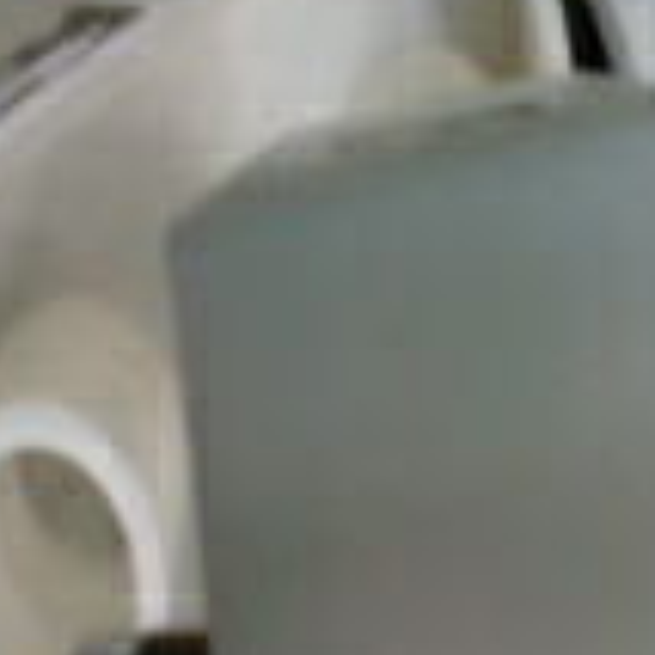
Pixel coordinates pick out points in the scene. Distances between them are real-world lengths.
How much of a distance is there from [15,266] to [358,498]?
94 millimetres

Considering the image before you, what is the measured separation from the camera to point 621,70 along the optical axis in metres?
0.115

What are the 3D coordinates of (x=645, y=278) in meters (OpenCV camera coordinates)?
(0.022, -0.002, 0.064)

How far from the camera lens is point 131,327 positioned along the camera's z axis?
0.150m

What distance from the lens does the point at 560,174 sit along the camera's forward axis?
0.207 feet

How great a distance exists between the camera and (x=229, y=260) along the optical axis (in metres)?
0.066

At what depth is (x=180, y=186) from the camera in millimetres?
145

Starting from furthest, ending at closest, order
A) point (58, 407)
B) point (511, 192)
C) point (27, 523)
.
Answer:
1. point (27, 523)
2. point (58, 407)
3. point (511, 192)

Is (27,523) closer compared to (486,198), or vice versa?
(486,198)

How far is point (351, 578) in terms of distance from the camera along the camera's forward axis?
69 millimetres

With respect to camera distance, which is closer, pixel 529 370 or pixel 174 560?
pixel 529 370

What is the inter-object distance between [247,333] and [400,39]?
0.249 ft

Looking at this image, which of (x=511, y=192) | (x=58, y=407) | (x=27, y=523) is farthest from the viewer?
(x=27, y=523)

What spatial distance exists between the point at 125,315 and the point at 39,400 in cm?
1.9

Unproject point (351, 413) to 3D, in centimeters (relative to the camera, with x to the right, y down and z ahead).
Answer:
(0.2, 0.3, 6.7)

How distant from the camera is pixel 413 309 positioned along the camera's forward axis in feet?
0.215

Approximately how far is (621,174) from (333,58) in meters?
0.080

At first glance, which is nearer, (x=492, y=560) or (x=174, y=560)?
(x=492, y=560)

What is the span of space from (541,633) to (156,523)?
77 millimetres

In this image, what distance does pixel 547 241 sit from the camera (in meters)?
0.064

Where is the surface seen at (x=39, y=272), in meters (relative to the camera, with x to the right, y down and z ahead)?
(-0.043, -0.005, 0.149)

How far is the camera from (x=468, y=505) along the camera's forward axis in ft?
0.221
